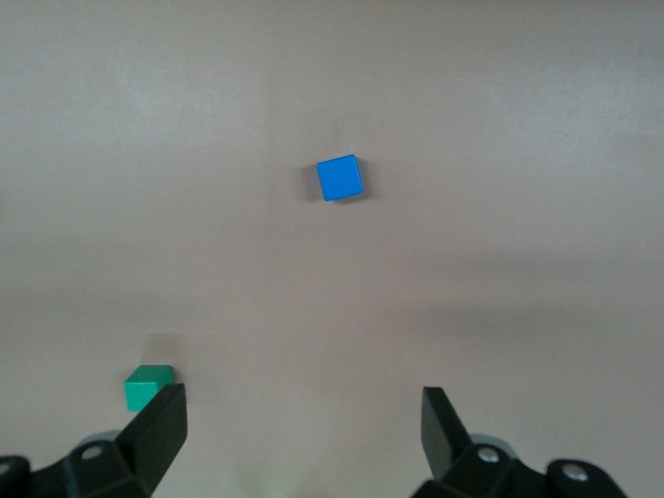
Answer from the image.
Q1. The blue block at (x=339, y=176) — how wide is it in reality?
A1. about 4.9 cm

Q2. The blue block at (x=339, y=176) — depth?
A2. about 50.5 cm

